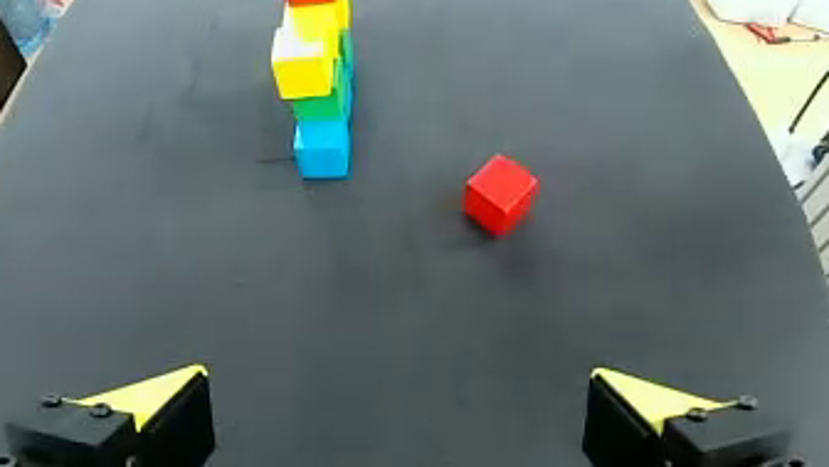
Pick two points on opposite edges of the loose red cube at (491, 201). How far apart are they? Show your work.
True size ≈ 4.6 cm
Edges: (471, 222), (525, 168)
Apparent size = √((525 - 471)² + (222 - 168)²) = 76 px
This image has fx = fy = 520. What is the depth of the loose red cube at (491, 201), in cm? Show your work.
Depth = focal length · true size / apparent size = 520 · 4.6 / 76 = 31.5 cm
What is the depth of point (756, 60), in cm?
153.7
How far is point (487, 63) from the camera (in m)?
0.40
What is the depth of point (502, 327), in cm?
27.3
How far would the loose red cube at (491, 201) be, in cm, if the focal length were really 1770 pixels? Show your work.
Depth = focal length · true size / apparent size = 1770 · 4.6 / 76 = 107.1 cm
